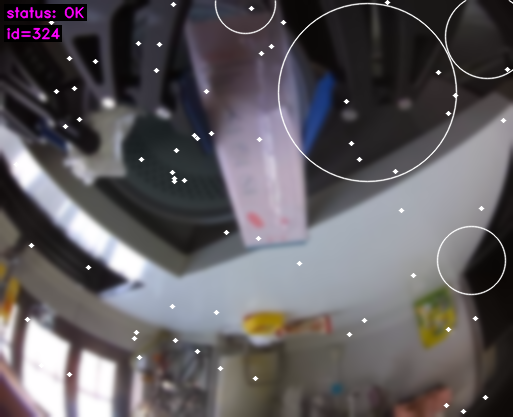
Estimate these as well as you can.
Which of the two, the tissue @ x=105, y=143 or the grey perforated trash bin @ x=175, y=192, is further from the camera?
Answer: grey perforated trash bin
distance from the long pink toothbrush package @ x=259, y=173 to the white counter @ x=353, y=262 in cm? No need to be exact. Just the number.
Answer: 15
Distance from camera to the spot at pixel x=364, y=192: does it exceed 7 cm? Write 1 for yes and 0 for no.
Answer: 1
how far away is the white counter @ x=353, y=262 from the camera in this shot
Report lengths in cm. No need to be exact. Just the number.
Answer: 20
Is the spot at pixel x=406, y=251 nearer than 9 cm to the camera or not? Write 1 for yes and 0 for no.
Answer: 0
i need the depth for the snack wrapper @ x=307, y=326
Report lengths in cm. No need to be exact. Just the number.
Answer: 33
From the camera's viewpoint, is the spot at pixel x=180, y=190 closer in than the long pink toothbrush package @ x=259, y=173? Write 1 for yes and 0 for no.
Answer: 0
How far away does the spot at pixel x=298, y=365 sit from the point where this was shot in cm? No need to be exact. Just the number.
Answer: 52
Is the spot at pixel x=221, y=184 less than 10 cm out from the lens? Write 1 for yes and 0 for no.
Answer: 0
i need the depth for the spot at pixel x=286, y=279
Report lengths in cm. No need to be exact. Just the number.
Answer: 22
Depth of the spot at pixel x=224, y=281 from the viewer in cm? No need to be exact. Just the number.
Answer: 23
